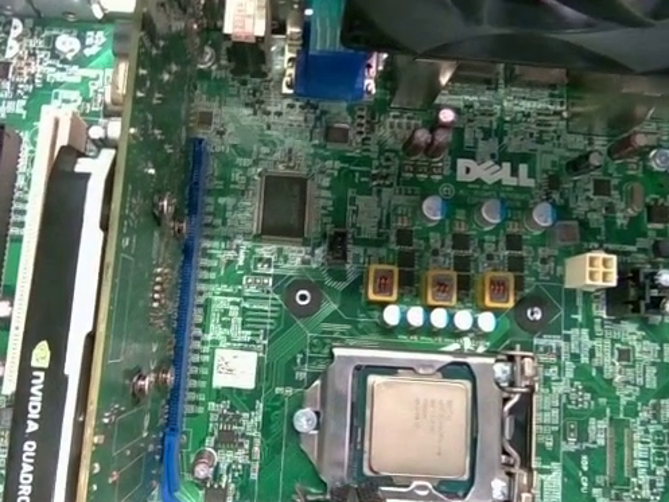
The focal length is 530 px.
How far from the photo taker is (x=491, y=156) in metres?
0.184

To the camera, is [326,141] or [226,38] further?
[326,141]

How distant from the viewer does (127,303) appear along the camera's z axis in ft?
0.343

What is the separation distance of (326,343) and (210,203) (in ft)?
0.192

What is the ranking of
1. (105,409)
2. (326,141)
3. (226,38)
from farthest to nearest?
1. (326,141)
2. (226,38)
3. (105,409)

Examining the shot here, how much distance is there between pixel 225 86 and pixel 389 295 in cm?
8.8

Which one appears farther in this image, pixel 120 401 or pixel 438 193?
pixel 438 193

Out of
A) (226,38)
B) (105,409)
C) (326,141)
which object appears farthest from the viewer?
(326,141)

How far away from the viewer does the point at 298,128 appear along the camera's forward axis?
0.179 metres

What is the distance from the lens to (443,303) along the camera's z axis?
0.547ft

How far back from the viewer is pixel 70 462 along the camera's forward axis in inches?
3.55

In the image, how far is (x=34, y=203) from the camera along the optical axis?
0.146 metres

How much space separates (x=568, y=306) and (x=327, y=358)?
0.081 metres

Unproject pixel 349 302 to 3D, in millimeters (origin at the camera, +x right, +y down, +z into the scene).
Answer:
(5, 17, 171)

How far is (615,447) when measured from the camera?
0.173m

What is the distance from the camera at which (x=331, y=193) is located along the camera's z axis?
17.7cm

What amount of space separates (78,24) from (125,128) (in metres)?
0.105

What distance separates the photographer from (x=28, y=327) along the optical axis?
94mm

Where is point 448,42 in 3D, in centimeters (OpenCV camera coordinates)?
(2.7, -4.9, 12.9)

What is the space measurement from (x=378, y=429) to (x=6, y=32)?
17.8 centimetres

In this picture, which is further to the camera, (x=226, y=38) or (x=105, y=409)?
(x=226, y=38)

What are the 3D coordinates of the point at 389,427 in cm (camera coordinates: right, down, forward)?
(1.7, 5.4, 16.1)
